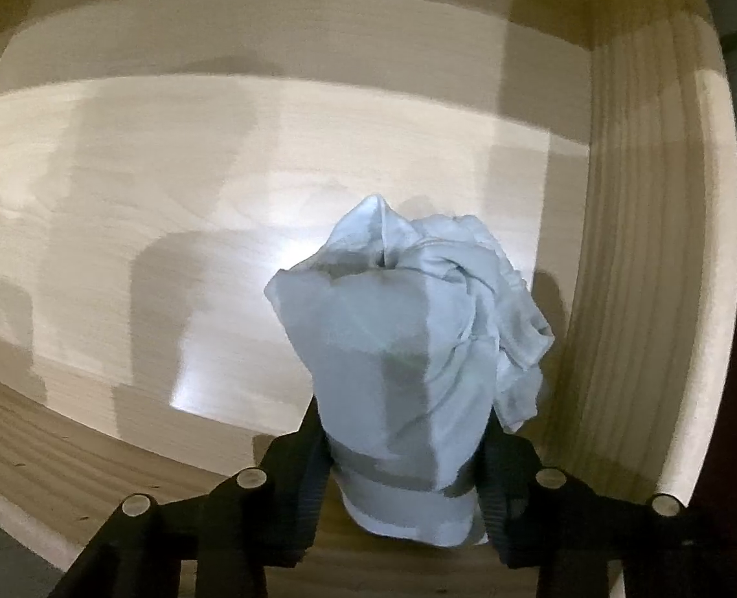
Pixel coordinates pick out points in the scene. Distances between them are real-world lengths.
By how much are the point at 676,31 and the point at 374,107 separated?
0.387 feet

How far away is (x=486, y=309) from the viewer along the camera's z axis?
0.113 metres

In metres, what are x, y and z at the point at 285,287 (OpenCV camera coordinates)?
(-0.022, -0.003, 0.103)

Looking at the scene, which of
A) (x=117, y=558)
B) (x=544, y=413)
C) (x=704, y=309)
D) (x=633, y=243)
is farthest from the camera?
(x=544, y=413)

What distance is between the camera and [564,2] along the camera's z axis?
0.144m

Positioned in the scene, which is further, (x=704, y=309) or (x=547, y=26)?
(x=547, y=26)

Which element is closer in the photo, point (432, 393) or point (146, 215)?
point (432, 393)

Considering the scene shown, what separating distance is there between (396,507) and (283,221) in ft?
0.347

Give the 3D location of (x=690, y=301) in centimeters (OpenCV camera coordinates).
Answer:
(8.0, 0.1, 7.6)

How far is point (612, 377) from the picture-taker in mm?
106

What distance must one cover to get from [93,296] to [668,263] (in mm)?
213

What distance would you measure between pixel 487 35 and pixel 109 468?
24.3 centimetres

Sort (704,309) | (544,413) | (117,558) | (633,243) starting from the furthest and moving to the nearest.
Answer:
1. (544,413)
2. (633,243)
3. (704,309)
4. (117,558)

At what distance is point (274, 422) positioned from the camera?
0.147 m

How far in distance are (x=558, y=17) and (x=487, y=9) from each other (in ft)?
0.124

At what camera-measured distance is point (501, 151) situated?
0.146 meters

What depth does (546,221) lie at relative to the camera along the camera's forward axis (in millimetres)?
146

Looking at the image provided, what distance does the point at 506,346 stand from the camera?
0.387 ft

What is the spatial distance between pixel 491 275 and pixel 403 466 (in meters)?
0.062

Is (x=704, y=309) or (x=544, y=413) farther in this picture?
(x=544, y=413)

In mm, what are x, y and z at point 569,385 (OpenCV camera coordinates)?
(75, 33, 133)

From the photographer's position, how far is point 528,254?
0.479 ft

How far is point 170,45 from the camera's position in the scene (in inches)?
5.70
